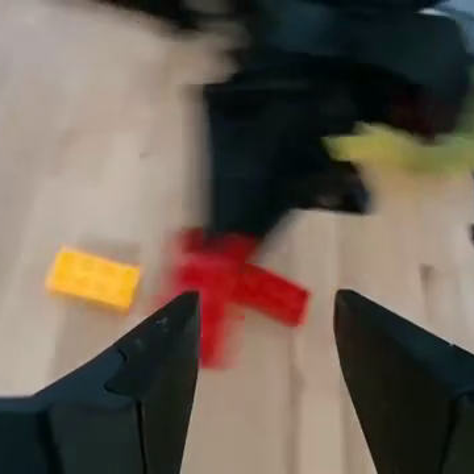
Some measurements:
The yellow block near (87, 277) has a width of 3.4cm.
Judging from the image, the yellow block near (87, 277) is about 6.4cm long.
The yellow block near (87, 277) and the red block near (269, 294) are 14.7cm apart.
